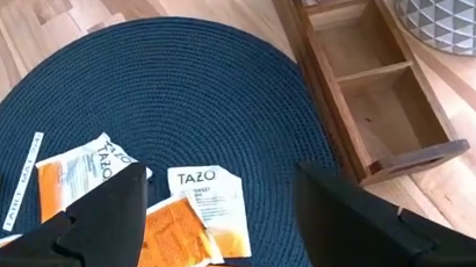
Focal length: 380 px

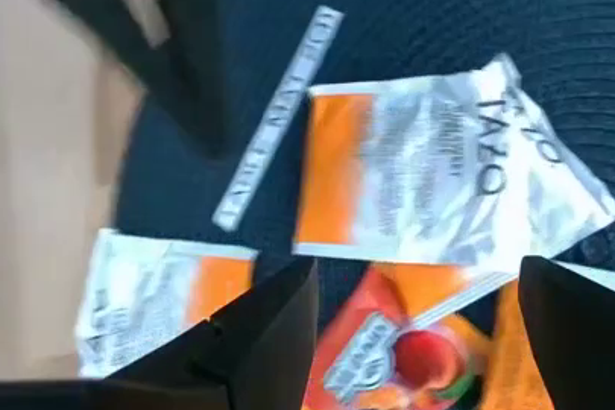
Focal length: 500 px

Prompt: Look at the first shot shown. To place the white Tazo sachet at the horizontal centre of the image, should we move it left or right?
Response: right

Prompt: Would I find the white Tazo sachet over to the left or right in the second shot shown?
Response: right

